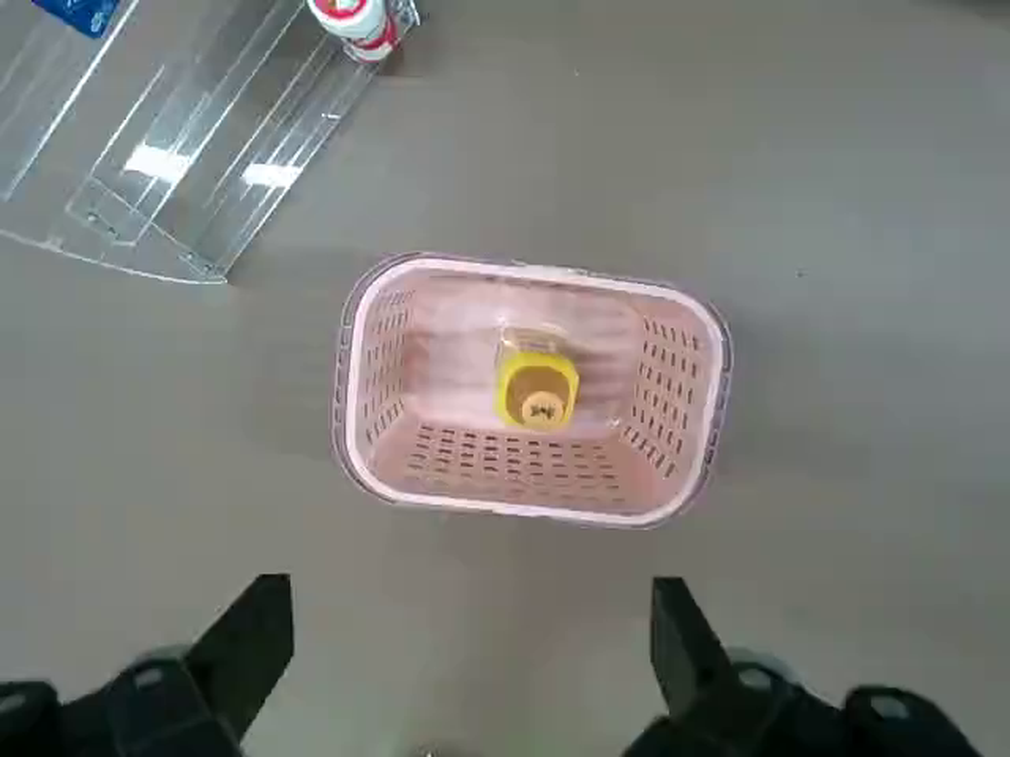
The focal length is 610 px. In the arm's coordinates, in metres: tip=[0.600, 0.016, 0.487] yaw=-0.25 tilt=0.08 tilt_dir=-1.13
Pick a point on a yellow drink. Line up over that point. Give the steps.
Yellow drink: pixel (535, 390)
Going straight down, the gripper lands at: (482, 347)
Error right in the image ~ 0.041 m
Error up in the image ~ -0.010 m
Image right, in the arm's axes = (cos(yaw), sin(yaw)) = (cos(-0.25), sin(-0.25)) = (0.969, -0.247)
Image up, in the arm's axes = (-sin(yaw), cos(yaw)) = (0.247, 0.969)
Move = error right * image right + error up * image up = 0.041 * (0.969, -0.247) + (-0.010) * (0.247, 0.969) = (0.037, -0.020) m
New position = tip + move = (0.600, 0.016) + (0.037, -0.020) = (0.637, -0.004) m
Length of the move = sqrt(0.037**2 + (-0.020)**2) = 0.042 m
Already lined up (within 0.02 m)? 0.042 >= 0.02, so no
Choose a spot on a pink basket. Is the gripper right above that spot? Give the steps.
Pink basket: pixel (389, 458)
Going straight down, the gripper lands at: (482, 347)
Error right in the image ~ -0.081 m
Error up in the image ~ -0.079 m
Image right, in the arm's axes = (cos(yaw), sin(yaw)) = (cos(-0.25), sin(-0.25)) = (0.969, -0.247)
Image up, in the arm's axes = (-sin(yaw), cos(yaw)) = (0.247, 0.969)
Move = error right * image right + error up * image up = -0.081 * (0.969, -0.247) + (-0.079) * (0.247, 0.969) = (-0.098, -0.057) m
New position = tip + move = (0.600, 0.016) + (-0.098, -0.057) = (0.502, -0.041) m
Length of the move = sqrt((-0.098)**2 + (-0.057)**2) = 0.113 m
Lined up (within 0.02 m)? 0.113 >= 0.02, so no
